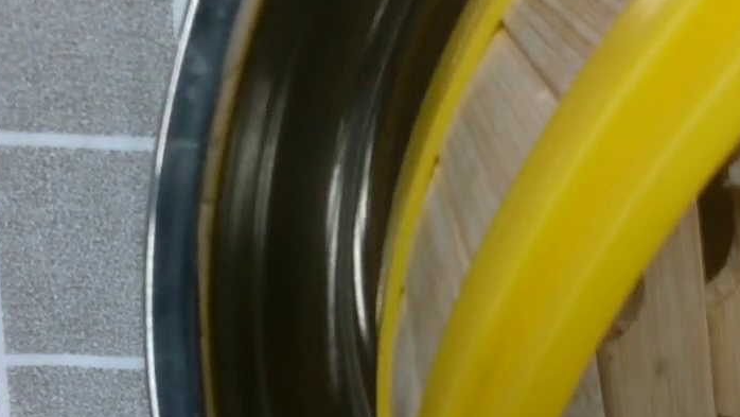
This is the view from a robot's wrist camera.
- How far back from the lens is the point at (x=82, y=15)? Measure in centimetres.
- 17.3 cm.
- Work out how far the point at (x=724, y=38) is from the point at (x=15, y=9). Measure in centimetres.
- 14.1 cm.
- distance from the point at (x=82, y=15) to the point at (x=732, y=7)? Measure in centimetres.
- 13.6 cm.
- In this picture, how far from the camera is the point at (x=526, y=261)? Measure in centimetres.
- 6.9 cm.
- Give me the range from the camera to the point at (x=724, y=38). Measure in centimetres.
- 6.2 cm.
- Estimate the camera's range to the point at (x=509, y=402). Measure in centimetres.
- 7.2 cm.
- From this vantage point, how far off is the point at (x=15, y=9)? Measure in centimetres.
- 17.2 cm.
- How much distance separates the camera from the point at (x=22, y=278)? Measure in centimetres.
- 18.5 cm.
